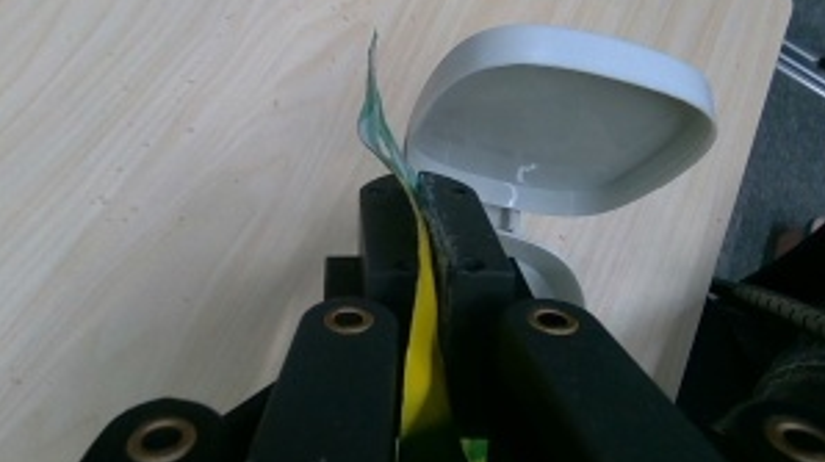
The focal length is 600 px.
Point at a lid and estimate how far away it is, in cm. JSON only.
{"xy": [560, 120], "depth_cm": 16.7}
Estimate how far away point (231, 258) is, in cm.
28.4
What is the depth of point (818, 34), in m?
1.250
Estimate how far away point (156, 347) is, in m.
0.265
